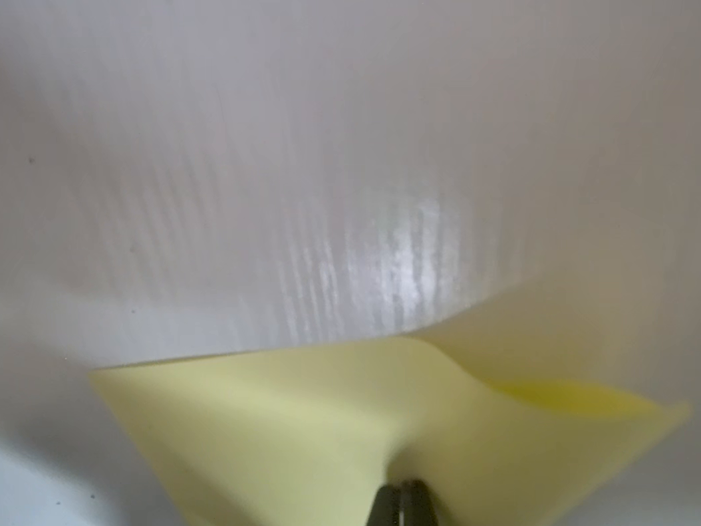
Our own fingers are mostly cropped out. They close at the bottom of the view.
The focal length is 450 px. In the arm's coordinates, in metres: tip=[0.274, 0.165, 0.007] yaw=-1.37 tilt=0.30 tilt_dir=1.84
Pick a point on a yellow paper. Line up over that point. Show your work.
Yellow paper: pixel (300, 419)
Spot straight below the gripper: (401, 501)
Error right in the image ~ -0.022 m
Error up in the image ~ 0.017 m
Image right, in the arm's axes = (cos(yaw), sin(yaw)) = (cos(-1.37), sin(-1.37)) = (0.199, -0.980)
Image up, in the arm's axes = (-sin(yaw), cos(yaw)) = (0.980, 0.199)
Move = error right * image right + error up * image up = -0.022 * (0.199, -0.980) + 0.017 * (0.980, 0.199) = (0.012, 0.025) m
New position = tip + move = (0.274, 0.165) + (0.012, 0.025) = (0.286, 0.190) m
Distance to move = sqrt(0.012**2 + 0.025**2) = 0.028 m
Lined up to begin with (within 0.02 m)? 0.028 >= 0.02, so no
